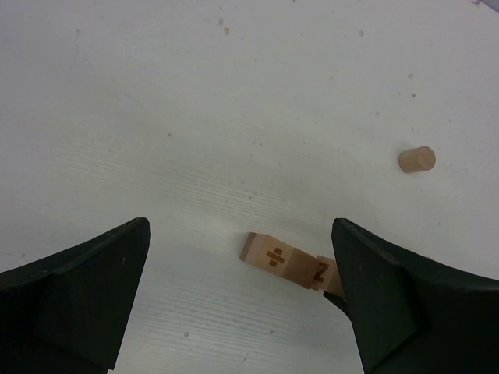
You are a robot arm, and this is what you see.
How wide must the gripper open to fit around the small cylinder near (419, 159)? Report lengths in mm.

28

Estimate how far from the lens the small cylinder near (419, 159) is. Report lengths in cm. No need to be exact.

36

